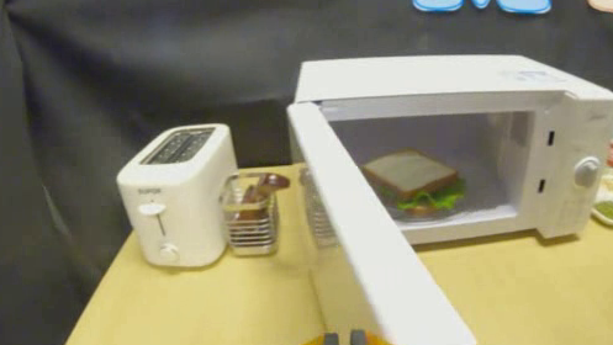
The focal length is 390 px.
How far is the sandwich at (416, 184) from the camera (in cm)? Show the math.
Actual size: about 16.8 cm
Endpoints: (368, 161), (456, 204)
Size in the image = sqrt((456 - 368)^2 + (204 - 161)^2) = 98 px
Distance = focal length * actual size / size in the image = 390 * 16.8 / 98 = 66.9 cm
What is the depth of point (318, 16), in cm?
76.5
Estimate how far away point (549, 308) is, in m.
0.422
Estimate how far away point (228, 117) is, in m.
0.823
